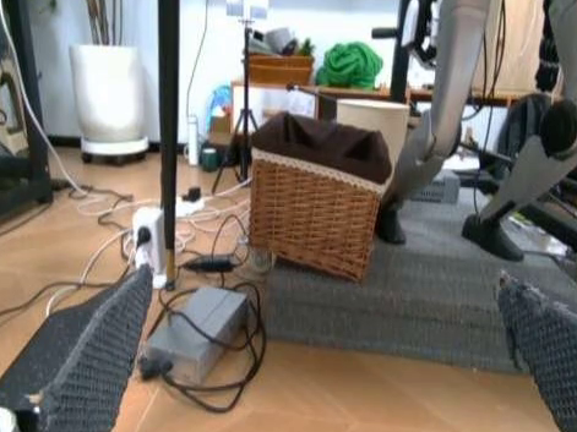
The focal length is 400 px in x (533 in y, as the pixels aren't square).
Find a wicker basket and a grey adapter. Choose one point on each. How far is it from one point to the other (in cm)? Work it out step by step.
Wicker basket: pixel (320, 202), depth ≈ 90.8 cm
Grey adapter: pixel (213, 311), depth ≈ 94.0 cm
Gap across the image ≈ 31.3 cm
Depth gap = 94.0 - 90.8 = 3.2 cm
Distance = √(gap across the image² + depth gap²) = √(31.3² + 3.2²) = 31.5 cm
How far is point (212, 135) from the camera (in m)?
2.318
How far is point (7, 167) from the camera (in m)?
1.677
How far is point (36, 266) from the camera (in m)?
1.205
